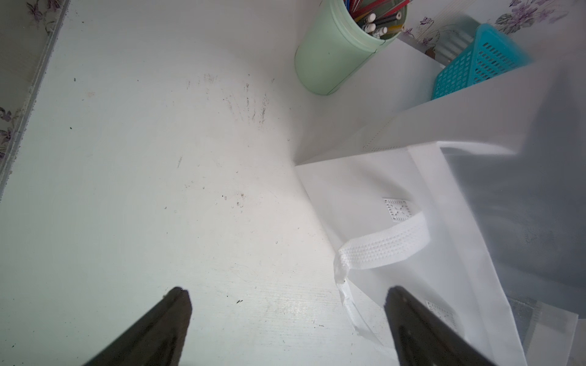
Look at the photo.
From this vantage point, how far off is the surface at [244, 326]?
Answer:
Looks like 34.1 centimeters.
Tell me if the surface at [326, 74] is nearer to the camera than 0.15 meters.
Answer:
No
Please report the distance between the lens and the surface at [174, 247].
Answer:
Somewhere near 31.4 centimeters.
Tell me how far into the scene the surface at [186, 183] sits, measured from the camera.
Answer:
About 32.0 centimeters.
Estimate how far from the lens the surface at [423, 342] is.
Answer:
It's 7.2 centimeters away.
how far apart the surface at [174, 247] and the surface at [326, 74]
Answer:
Close to 34.5 centimeters.
